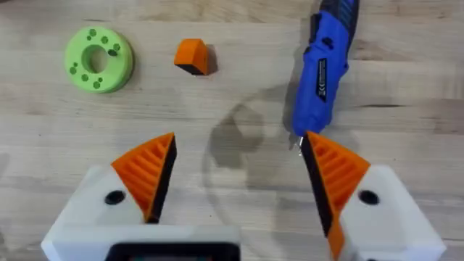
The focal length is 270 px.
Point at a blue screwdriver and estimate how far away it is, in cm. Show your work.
Location: (334, 22)
Edges: (304, 63), (346, 71)
Size in the image = √((346 − 304)² + (71 − 63)²) = 43 px
Actual size ≈ 5.1 cm
Depth = focal length × actual size ÷ size in the image = 270 × 5.1 ÷ 43 = 32.0 cm
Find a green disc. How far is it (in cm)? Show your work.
Location: (96, 37)
Edges: (65, 59), (132, 59)
Size in the image = 132 − 65 = 67 px
Actual size ≈ 8.9 cm
Depth = focal length × actual size ÷ size in the image = 270 × 8.9 ÷ 67 = 35.9 cm
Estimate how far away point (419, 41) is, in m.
0.335
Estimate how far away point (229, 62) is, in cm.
35.7
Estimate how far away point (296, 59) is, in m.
0.349
